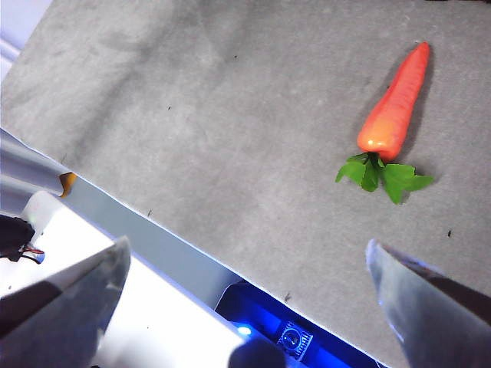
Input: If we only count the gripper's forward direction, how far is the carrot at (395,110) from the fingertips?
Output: 23.0cm
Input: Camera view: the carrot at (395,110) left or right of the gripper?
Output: right
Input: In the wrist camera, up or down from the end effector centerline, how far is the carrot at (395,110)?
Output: up by 1.5cm
